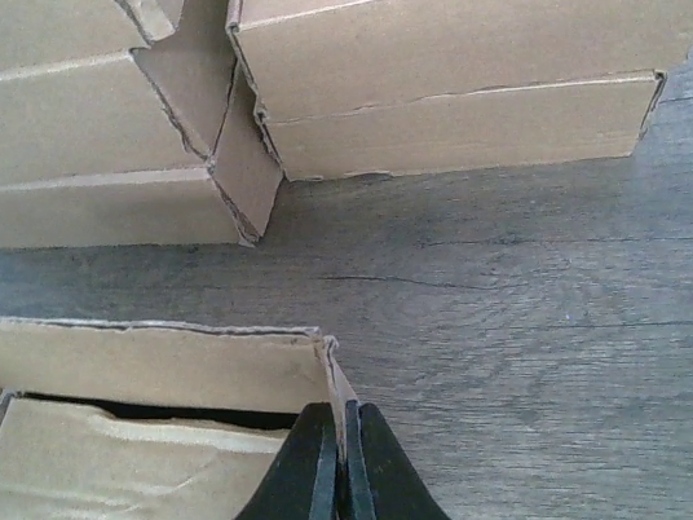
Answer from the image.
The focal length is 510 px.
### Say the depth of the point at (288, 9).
Maybe 194 millimeters.

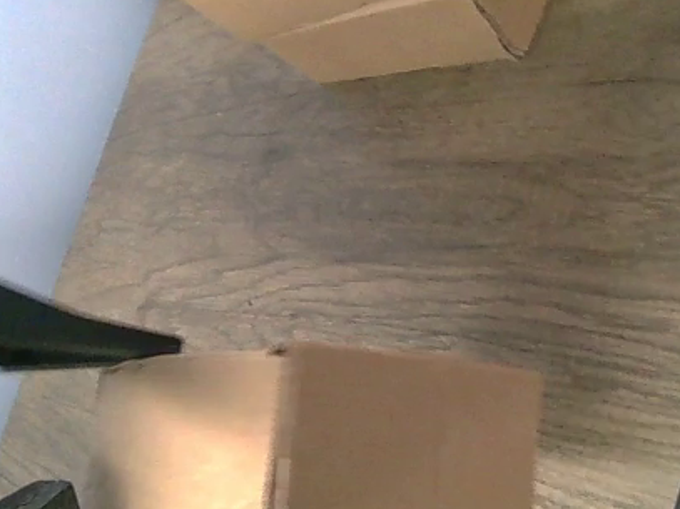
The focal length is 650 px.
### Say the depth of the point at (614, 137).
Maybe 310 millimeters.

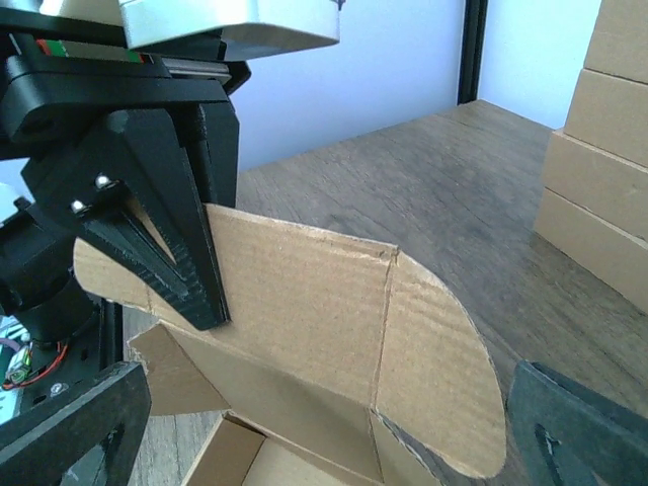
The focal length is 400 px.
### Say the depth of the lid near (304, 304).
Maybe 129 millimeters.

